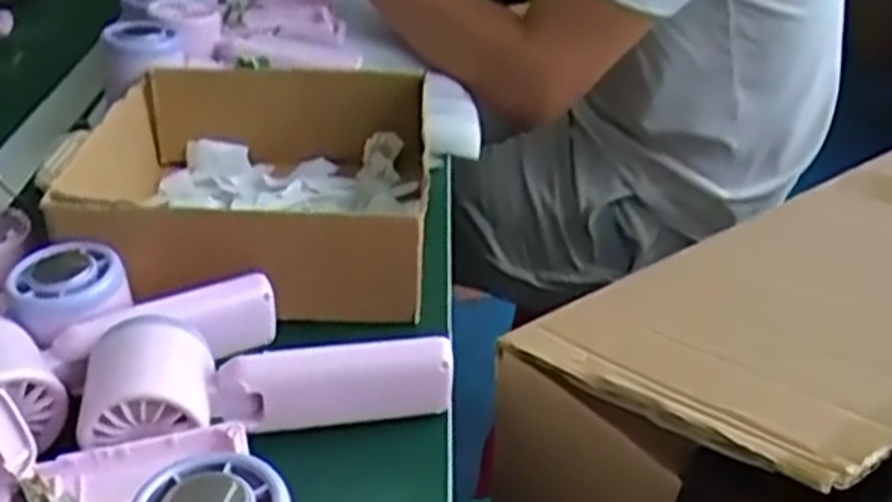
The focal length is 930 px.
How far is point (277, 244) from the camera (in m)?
0.54
